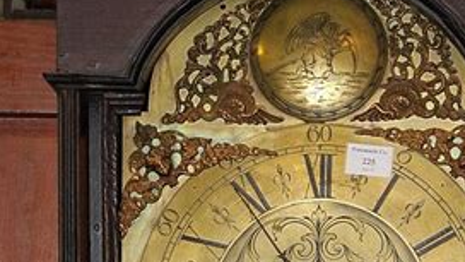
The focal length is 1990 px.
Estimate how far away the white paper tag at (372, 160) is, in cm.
287.9
